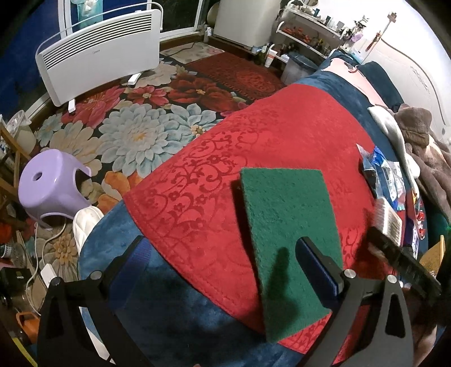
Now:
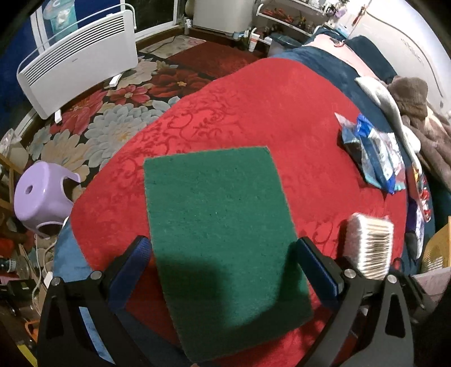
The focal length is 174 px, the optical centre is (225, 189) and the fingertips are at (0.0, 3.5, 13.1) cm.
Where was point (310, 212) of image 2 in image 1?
[344, 221]
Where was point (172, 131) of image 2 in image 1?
[244, 146]
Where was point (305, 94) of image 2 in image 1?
[334, 125]
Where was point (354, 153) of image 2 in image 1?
[369, 178]
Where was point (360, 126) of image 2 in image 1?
[375, 157]
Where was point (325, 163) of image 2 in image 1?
[351, 185]
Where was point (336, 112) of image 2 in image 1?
[357, 143]
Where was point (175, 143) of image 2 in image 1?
[249, 157]
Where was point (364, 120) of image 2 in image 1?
[378, 151]
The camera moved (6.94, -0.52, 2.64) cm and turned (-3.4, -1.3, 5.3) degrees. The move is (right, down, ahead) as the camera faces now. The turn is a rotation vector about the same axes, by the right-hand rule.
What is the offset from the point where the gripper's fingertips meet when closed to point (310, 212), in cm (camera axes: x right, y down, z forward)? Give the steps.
Same point in image 1: (344, 221)
Lens distortion: too large to triangulate
Depth by eye ≈ 13.6 cm
Right of the camera ≈ 7.4 cm
Down from the camera ≈ 2.0 cm
Offset = (right, down, depth) - fingertips = (7.4, 2.0, 13.6) - (0.0, 3.5, 13.1) = (7.4, -1.5, 0.5) cm
If I closed now, would that point be between the fingertips? no
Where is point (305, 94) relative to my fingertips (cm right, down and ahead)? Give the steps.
Same point in image 1: (334, 125)
Lens distortion: too large to triangulate
Depth by eye ≈ 21.6 cm
Right of the camera ≈ 12.3 cm
Down from the camera ≈ -14.5 cm
Offset = (right, down, depth) - fingertips = (12.3, -14.5, 21.6) - (0.0, 3.5, 13.1) = (12.3, -18.0, 8.5) cm
If I closed now, would that point be between the fingertips? no
